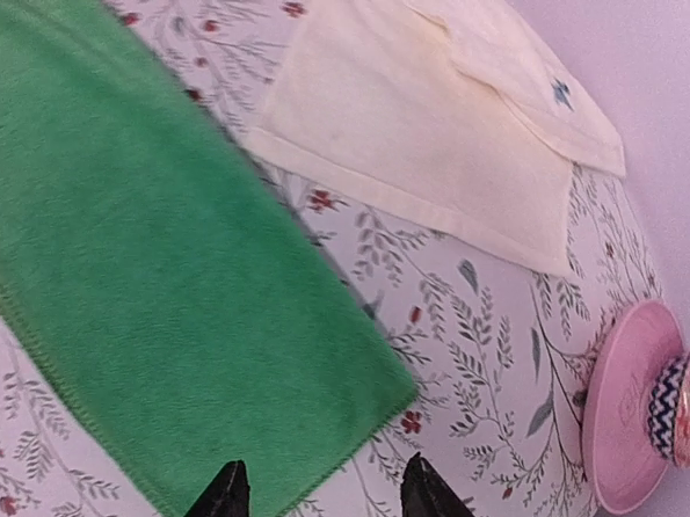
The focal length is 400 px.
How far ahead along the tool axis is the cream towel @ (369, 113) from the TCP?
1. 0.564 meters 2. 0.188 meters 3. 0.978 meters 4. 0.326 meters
2.
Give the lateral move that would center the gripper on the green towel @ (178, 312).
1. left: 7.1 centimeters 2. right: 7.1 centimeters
1.
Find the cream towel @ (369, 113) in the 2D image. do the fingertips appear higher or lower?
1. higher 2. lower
2.
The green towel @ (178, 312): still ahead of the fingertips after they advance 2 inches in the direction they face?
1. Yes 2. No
1.
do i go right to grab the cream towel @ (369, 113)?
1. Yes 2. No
1.
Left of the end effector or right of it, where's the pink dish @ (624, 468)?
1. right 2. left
1.
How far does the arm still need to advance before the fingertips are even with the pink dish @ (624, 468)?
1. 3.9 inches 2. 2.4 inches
1.
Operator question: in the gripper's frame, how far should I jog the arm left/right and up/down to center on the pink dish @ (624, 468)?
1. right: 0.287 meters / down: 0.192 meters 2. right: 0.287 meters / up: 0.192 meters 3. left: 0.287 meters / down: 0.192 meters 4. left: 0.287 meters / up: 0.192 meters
1.
